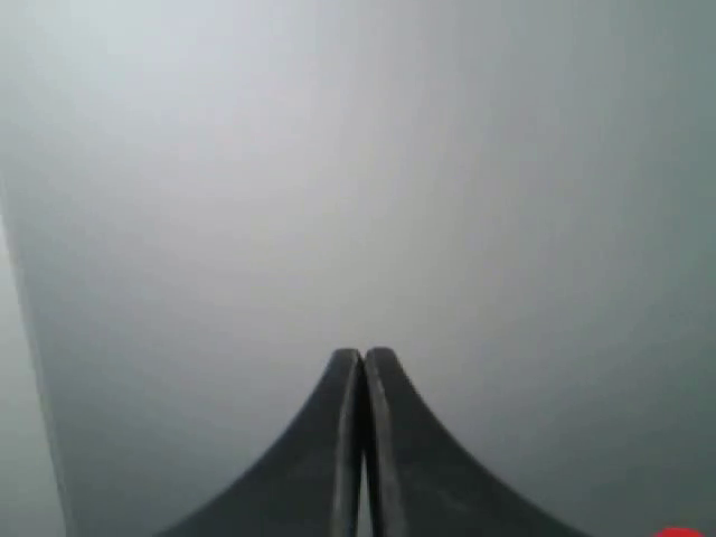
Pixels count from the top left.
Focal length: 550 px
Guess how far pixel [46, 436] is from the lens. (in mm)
roughly 817 mm
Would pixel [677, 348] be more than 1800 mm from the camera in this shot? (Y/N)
N
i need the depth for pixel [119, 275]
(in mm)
roughly 783 mm
